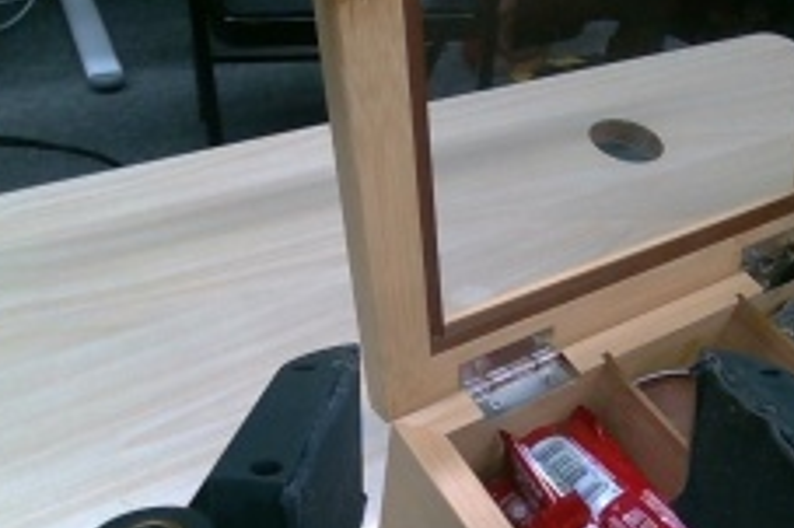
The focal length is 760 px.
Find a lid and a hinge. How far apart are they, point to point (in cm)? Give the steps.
Lid: at (561, 197), depth ≈ 24.7 cm
Hinge: at (522, 368), depth ≈ 25.3 cm
Offset in the image plane ≈ 5.7 cm
Depth offset = 25.3 − 24.7 = 0.6 cm
Straight-line distance = √(offset in the image plane² + depth offset²) = √(5.7² + 0.6²) = 5.7 cm
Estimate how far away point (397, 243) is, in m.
0.210
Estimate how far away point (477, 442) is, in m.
0.245
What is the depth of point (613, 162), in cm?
25.4
